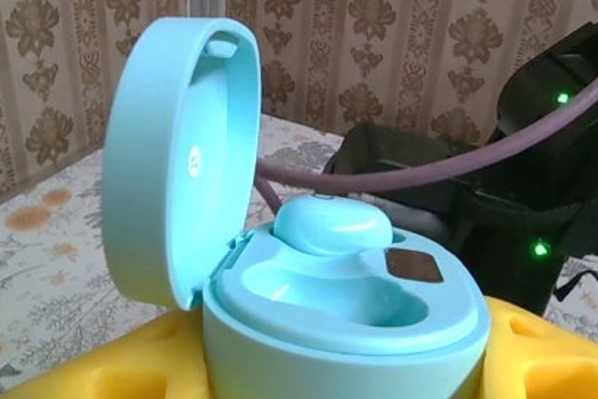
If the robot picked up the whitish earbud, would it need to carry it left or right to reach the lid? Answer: left
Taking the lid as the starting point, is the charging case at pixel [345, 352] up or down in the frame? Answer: down
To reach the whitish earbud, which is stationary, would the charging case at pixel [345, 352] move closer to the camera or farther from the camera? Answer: farther
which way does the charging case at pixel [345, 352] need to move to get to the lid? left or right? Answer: left
